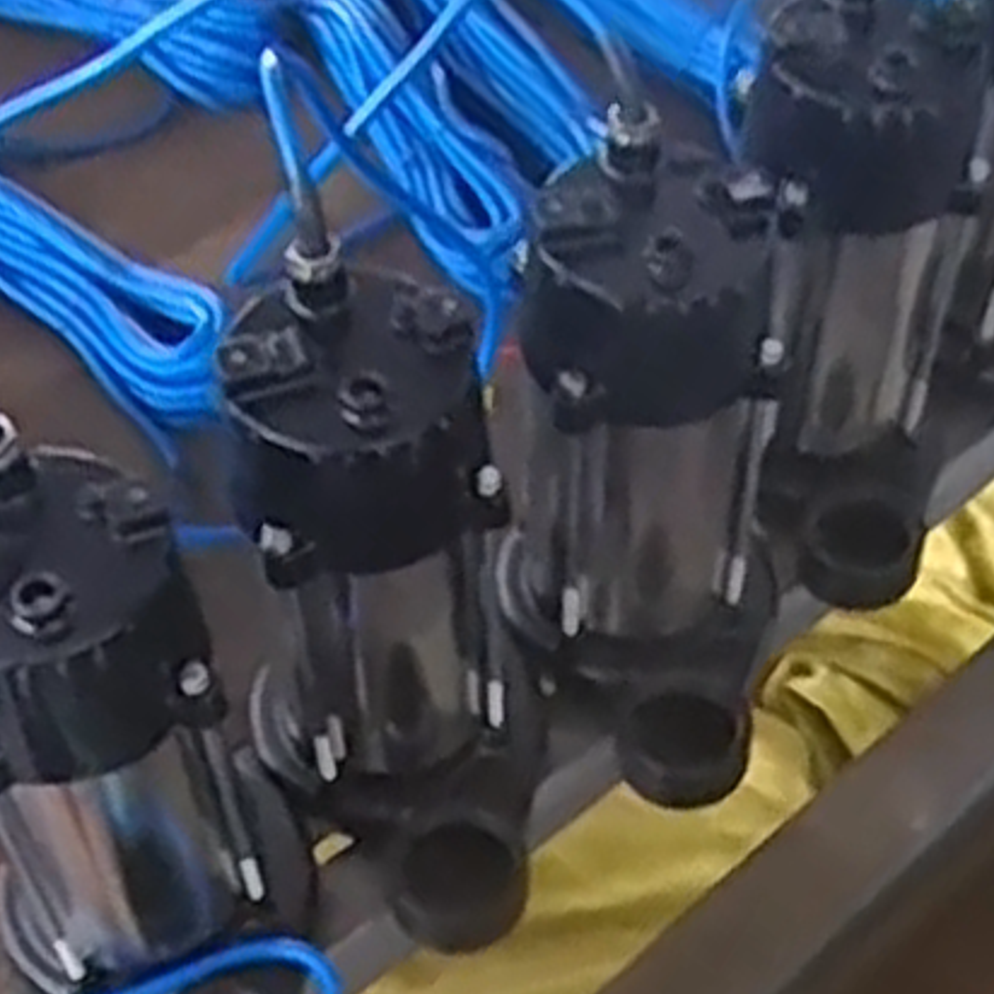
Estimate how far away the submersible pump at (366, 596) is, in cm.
63.1
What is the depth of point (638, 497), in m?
0.604
